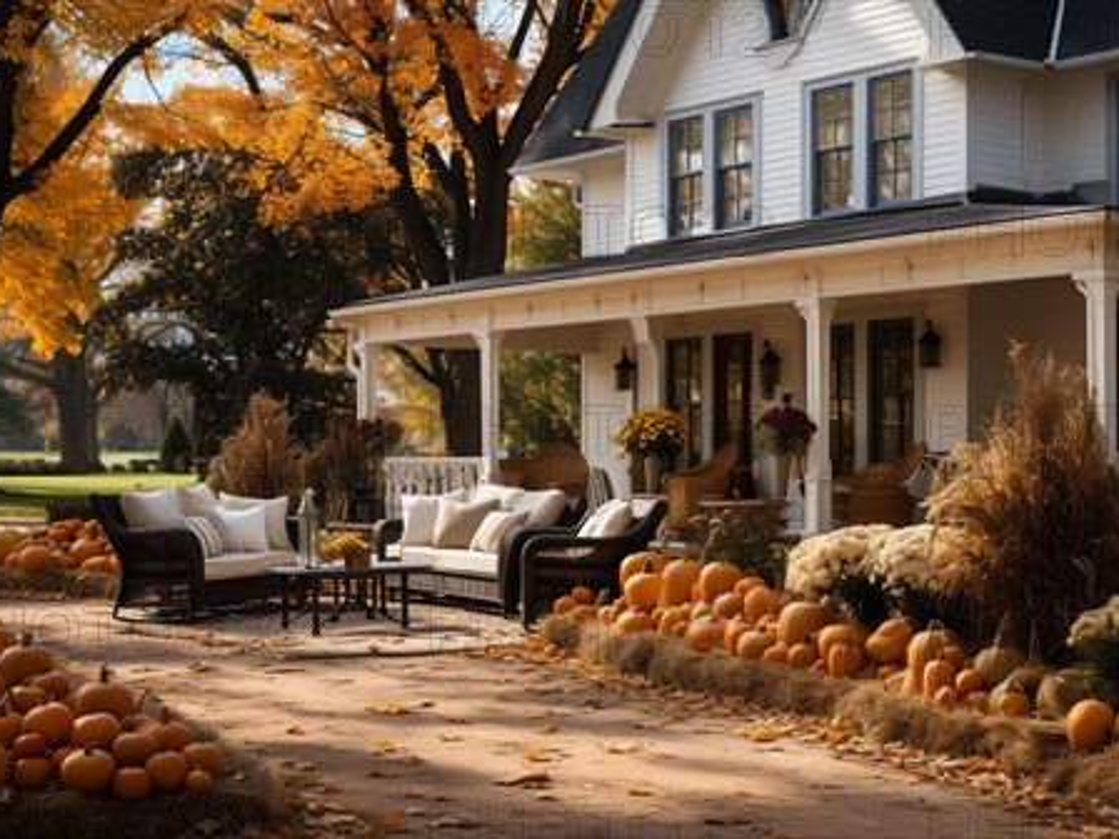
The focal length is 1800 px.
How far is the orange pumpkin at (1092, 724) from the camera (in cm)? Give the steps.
Opposite edges: (1088, 698), (1088, 751)
Physical size ≈ 22.9 cm
Size in pixels = 751 - 698 = 53 px
Depth = focal length × physical size / size in pixels = 1800 × 22.9 / 53 = 777.7 cm
